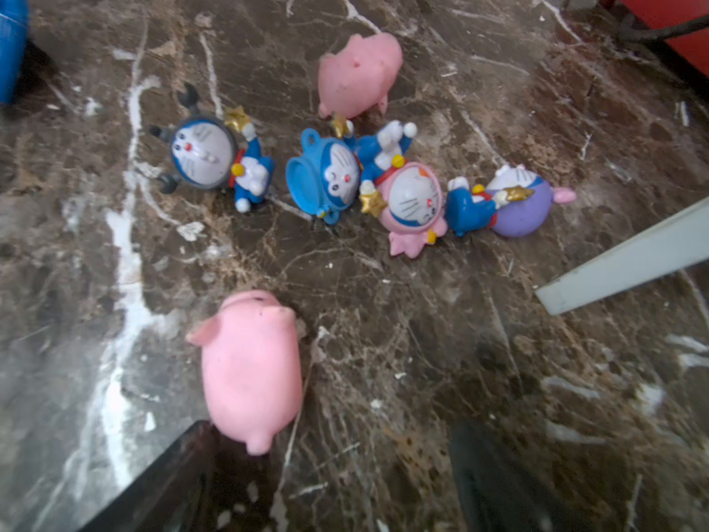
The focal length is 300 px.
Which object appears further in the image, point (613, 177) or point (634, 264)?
point (613, 177)

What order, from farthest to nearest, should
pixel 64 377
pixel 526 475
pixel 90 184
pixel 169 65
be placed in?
pixel 169 65, pixel 90 184, pixel 64 377, pixel 526 475

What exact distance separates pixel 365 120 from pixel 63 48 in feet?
0.588

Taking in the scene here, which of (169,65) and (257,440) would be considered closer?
(257,440)

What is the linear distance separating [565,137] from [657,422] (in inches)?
5.80

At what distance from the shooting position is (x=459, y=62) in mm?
208

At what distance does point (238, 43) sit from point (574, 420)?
0.254 metres

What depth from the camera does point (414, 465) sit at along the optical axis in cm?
10.7

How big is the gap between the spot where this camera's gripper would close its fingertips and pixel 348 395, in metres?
0.018

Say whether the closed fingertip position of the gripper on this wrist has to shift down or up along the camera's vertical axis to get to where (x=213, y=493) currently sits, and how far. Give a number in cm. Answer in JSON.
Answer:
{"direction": "down", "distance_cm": 1.9}

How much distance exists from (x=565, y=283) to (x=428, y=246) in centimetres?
5.5

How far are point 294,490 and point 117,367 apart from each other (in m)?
0.075

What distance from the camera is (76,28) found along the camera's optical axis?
168mm

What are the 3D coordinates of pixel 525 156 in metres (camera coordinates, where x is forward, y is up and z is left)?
(0.179, 0.060, -0.099)

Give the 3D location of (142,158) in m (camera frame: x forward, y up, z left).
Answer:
(0.139, 0.049, 0.105)

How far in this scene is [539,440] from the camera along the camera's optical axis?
0.117 m

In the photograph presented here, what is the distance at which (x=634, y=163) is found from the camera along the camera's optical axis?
0.626 feet

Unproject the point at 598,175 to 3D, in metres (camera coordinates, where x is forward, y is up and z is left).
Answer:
(0.182, 0.049, -0.141)

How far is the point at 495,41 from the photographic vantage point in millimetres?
224

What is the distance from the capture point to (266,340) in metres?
0.092

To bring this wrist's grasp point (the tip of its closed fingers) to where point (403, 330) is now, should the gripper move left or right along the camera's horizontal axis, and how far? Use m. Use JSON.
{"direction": "right", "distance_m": 0.026}

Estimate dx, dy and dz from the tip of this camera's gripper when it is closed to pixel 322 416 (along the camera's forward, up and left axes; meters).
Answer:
(0.013, -0.001, 0.006)

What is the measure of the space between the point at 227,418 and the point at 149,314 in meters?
0.057

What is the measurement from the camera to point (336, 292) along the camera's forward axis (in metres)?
0.128

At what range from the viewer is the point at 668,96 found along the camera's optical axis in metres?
0.226

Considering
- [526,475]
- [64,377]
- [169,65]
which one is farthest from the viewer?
[169,65]
